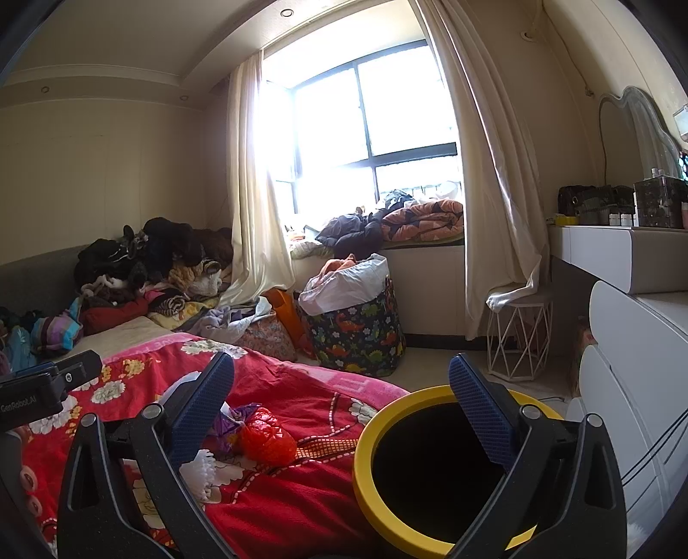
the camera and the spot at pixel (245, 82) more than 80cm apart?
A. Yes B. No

A

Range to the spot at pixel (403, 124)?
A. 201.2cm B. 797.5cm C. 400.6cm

A

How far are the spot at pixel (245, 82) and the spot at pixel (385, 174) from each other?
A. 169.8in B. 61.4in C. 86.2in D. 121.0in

B

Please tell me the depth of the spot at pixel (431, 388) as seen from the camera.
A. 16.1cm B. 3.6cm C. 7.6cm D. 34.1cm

D

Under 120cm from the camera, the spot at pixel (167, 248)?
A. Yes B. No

B

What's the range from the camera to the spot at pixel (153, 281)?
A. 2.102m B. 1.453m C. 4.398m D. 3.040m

B

